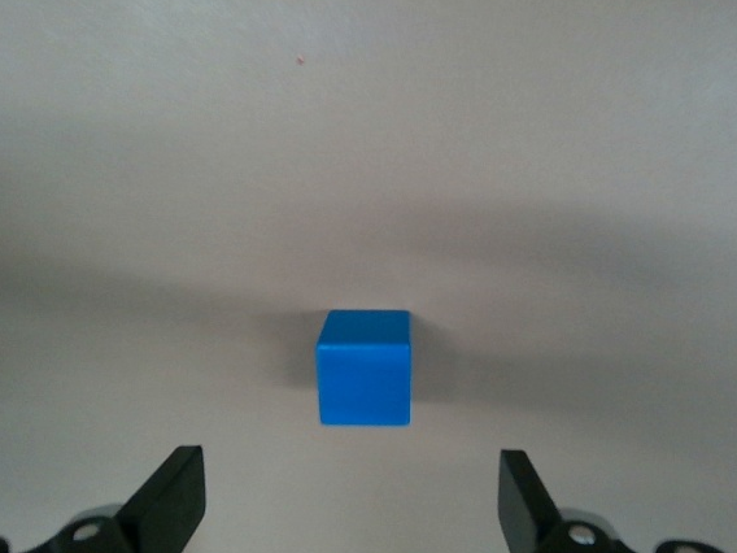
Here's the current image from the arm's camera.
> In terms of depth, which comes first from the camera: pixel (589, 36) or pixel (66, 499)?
pixel (589, 36)
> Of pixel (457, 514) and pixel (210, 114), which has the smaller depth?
pixel (210, 114)
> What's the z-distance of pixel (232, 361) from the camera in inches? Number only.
12.7
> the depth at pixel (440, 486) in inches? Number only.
13.5
